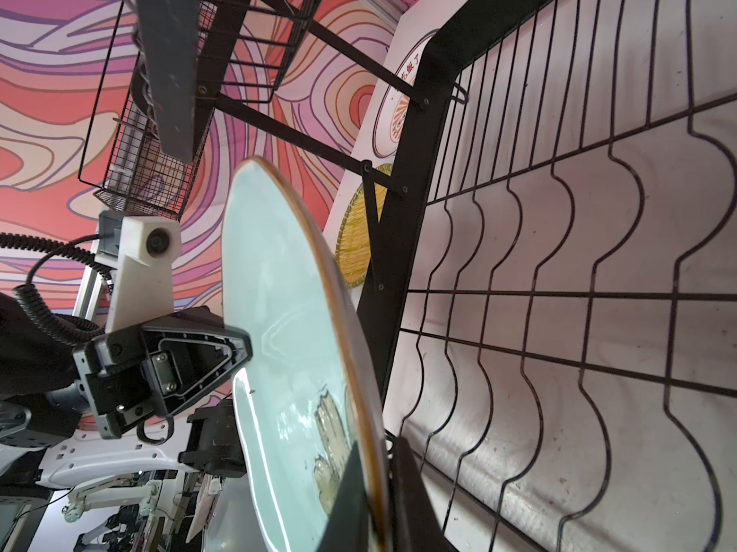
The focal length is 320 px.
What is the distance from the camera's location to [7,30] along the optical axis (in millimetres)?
502

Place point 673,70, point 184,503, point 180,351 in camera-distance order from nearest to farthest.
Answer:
point 673,70 < point 180,351 < point 184,503

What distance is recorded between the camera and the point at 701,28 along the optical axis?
0.17 meters

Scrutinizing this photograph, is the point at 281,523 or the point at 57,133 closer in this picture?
the point at 281,523

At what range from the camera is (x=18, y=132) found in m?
0.54

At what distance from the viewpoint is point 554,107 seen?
0.762 feet

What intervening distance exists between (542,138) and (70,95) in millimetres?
729

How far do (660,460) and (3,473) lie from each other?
0.65 meters

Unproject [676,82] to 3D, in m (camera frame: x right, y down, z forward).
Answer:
(0.169, -0.100, 0.171)

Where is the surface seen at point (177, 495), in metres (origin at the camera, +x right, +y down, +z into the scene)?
(-0.674, 0.731, 1.143)

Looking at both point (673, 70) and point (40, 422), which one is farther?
point (40, 422)

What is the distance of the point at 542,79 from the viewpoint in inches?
9.63

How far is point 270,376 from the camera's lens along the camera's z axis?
0.19m

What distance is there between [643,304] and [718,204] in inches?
2.04

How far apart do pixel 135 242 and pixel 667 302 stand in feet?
1.04

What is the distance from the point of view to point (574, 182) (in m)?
0.20

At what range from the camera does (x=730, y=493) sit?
122 millimetres

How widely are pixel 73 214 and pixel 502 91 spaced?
0.73 meters

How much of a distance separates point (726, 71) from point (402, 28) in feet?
2.07

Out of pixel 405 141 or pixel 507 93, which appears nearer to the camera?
pixel 507 93

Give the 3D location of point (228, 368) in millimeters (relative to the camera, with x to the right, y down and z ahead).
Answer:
(-98, 61, 225)

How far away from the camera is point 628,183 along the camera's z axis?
0.579 feet

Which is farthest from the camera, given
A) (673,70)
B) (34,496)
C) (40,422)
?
(34,496)
